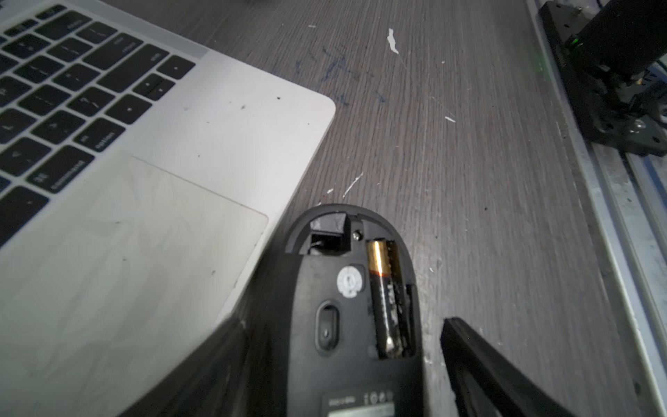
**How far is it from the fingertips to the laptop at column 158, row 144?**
The laptop at column 158, row 144 is 0.129 m away.

